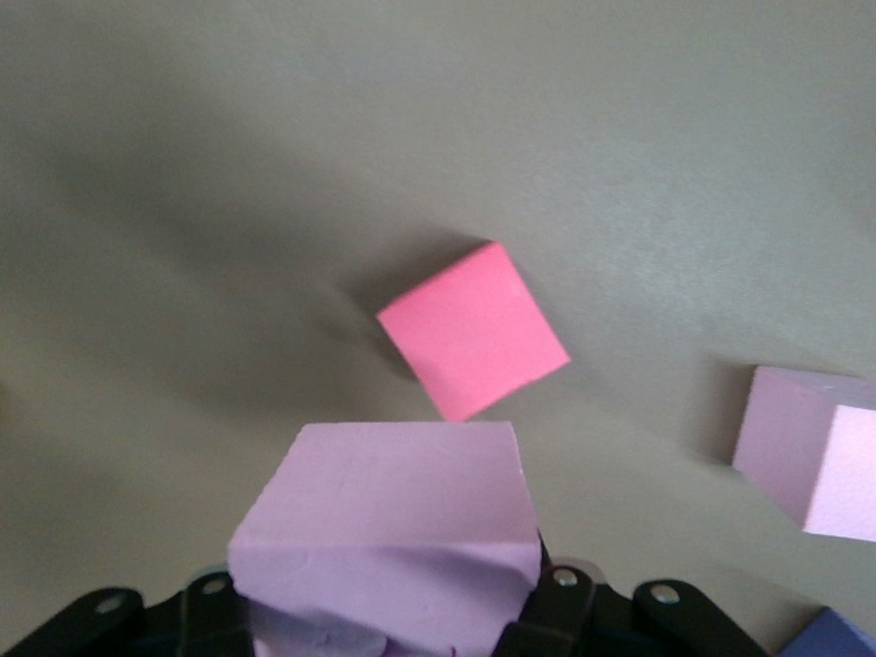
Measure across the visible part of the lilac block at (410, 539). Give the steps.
Real span ~ 5.9 cm
Endpoints: (232, 539), (538, 539)
Span in pixels = 538 - 232 = 306 px
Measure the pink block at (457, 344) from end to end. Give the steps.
Real span ~ 5.7 cm
Endpoints: (415, 370), (533, 299)
Span in pixels = sqrt((533 - 415)**2 + (370 - 299)**2) = 138 px
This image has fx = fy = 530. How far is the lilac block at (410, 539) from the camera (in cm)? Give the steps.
Distance = focal length * real span / span in pixels = 530 * 5.9 / 306 = 10.2 cm
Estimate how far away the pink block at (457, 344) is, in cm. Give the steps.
Distance = focal length * real span / span in pixels = 530 * 5.7 / 138 = 21.9 cm
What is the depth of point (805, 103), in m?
0.252
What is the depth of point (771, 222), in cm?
26.3
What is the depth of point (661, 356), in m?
0.279
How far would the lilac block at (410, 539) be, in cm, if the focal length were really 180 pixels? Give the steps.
Distance = focal length * real span / span in pixels = 180 * 5.9 / 306 = 3.5 cm
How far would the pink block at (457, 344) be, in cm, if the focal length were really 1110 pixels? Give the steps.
Distance = focal length * real span / span in pixels = 1110 * 5.7 / 138 = 45.8 cm
